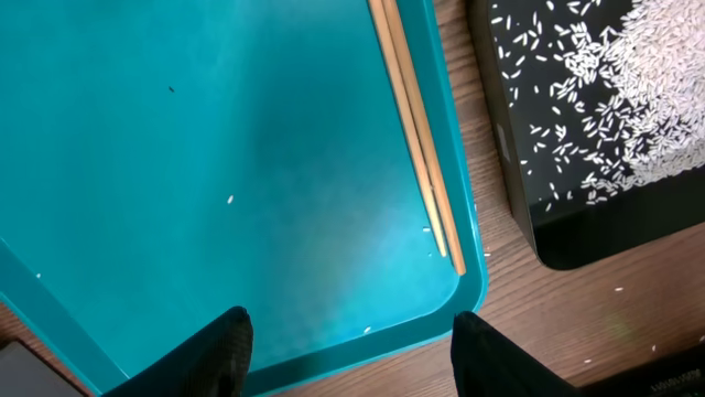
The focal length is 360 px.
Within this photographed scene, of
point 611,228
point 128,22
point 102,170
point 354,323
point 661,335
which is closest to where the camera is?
point 128,22

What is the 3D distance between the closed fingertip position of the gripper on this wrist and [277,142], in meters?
0.143

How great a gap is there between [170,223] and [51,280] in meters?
0.095

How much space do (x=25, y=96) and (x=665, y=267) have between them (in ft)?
1.503

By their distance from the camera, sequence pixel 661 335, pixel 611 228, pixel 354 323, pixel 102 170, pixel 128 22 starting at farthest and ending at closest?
pixel 661 335
pixel 354 323
pixel 611 228
pixel 102 170
pixel 128 22

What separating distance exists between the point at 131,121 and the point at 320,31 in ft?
0.384

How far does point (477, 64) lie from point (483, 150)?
54 mm

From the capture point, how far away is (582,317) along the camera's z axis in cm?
30.6

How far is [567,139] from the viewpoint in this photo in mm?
231

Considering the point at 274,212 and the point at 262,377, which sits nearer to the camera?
the point at 274,212

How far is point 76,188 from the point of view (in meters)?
0.213

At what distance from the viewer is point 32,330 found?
0.236m

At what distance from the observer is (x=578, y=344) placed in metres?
0.321

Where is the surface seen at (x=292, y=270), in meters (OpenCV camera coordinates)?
(-0.043, 0.050, 0.252)

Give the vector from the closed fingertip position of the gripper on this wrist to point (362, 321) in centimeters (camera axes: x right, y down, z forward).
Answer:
(0.8, 6.1, 18.4)

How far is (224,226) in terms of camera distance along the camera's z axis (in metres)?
0.233

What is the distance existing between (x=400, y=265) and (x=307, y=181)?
0.092 meters

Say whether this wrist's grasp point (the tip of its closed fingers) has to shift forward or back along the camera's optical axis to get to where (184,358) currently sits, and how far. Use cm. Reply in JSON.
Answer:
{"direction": "back", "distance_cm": 3.0}

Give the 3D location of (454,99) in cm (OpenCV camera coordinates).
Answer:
(6.1, -6.0, 21.5)

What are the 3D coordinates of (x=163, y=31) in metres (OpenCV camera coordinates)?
(-0.098, -0.087, 0.184)

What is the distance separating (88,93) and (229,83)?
2.98 inches

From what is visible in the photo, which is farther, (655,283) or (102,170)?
(655,283)

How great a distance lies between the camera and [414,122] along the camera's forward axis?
216 mm

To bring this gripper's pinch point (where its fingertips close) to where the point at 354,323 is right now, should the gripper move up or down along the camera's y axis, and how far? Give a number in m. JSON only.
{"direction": "down", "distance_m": 0.063}

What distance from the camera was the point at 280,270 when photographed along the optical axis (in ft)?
0.825

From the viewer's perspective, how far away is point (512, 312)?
29.6 centimetres

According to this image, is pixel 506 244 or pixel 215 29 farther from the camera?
pixel 506 244
